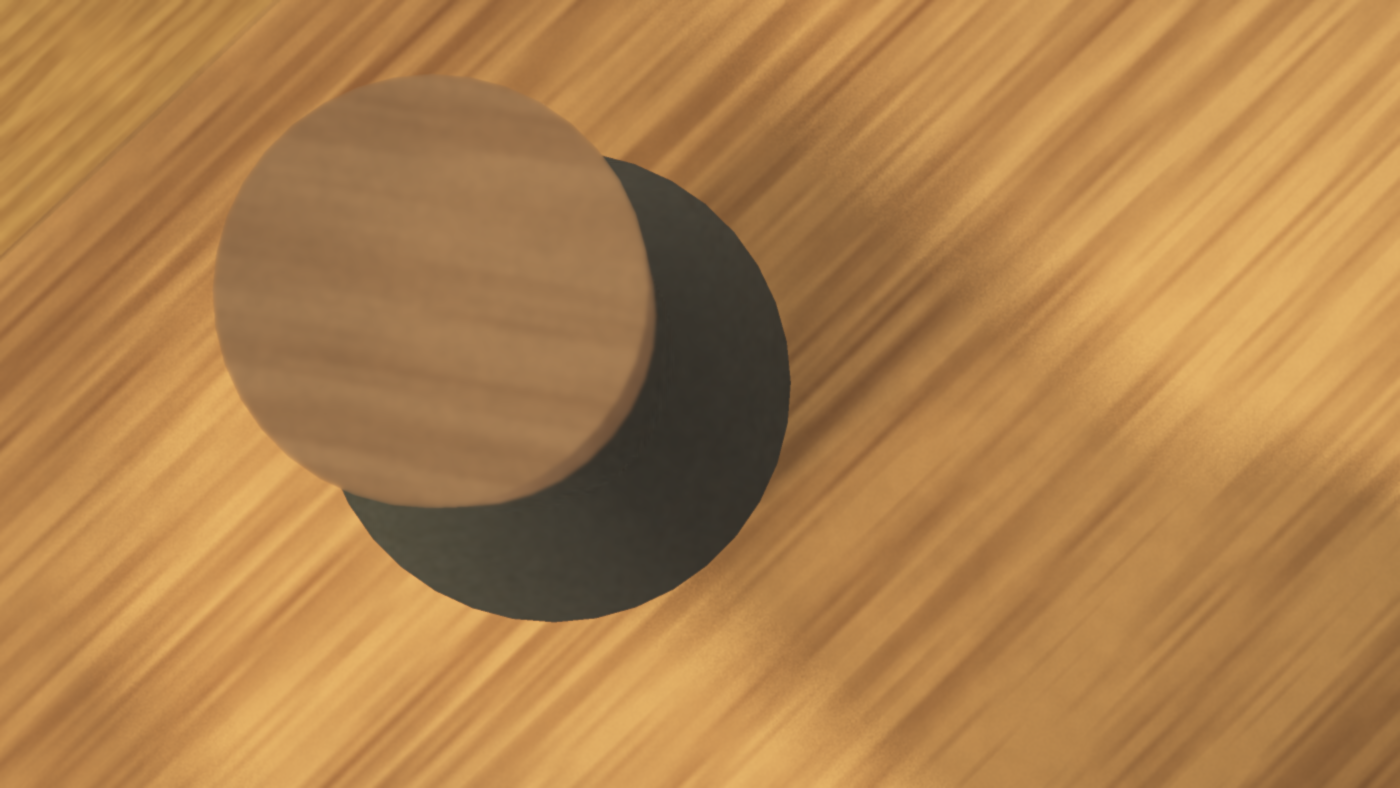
* **the surface at (497, 349) depth:** 110 millimetres.
* **the surface at (831, 482)/the bottle at (503, 347) closer to camera:** The bottle at (503, 347).
* **distance the surface at (115, 376) to the bottle at (503, 347):** 257 millimetres.
* **viewer distance to the surface at (1049, 376):** 342 millimetres.
* **depth reading for the surface at (404, 475):** 110 millimetres.
